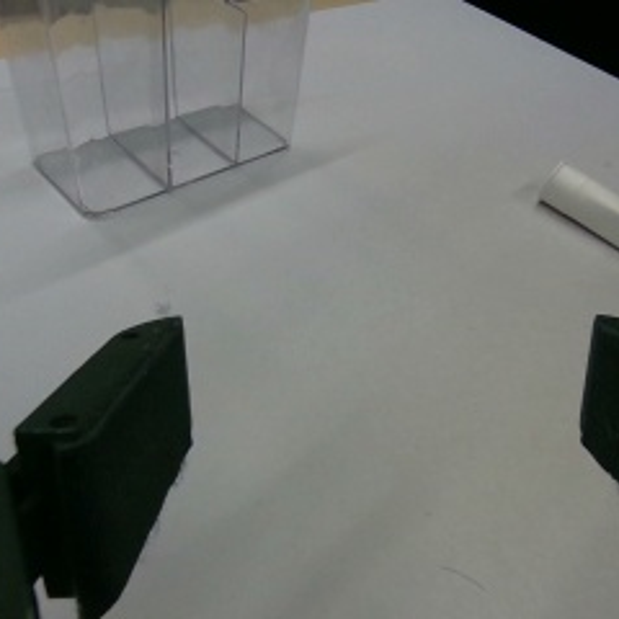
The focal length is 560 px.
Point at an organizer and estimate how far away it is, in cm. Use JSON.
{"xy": [156, 81], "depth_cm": 23.3}
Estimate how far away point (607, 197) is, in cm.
30.8
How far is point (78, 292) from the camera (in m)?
0.225
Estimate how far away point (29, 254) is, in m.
0.235
